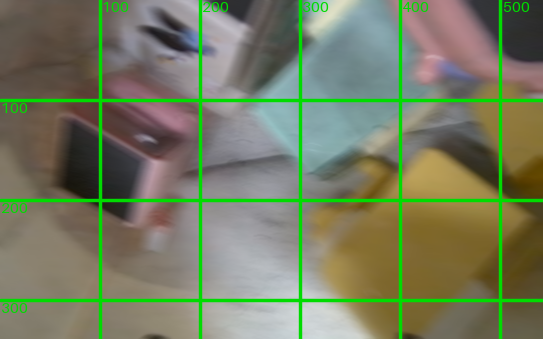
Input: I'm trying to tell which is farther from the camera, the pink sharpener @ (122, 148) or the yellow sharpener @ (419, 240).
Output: the pink sharpener
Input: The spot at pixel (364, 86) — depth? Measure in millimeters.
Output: 136 mm
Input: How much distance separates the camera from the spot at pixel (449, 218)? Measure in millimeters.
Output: 127 mm
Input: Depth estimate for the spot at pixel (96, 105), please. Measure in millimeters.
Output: 161 mm
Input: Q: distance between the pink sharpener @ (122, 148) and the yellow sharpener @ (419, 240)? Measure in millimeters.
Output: 150 mm
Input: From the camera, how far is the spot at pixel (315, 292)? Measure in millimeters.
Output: 180 mm
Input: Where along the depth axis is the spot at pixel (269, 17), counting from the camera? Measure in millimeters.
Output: 135 mm
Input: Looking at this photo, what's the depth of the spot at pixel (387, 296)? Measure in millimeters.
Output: 128 mm
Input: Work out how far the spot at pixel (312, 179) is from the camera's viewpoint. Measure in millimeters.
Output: 200 mm
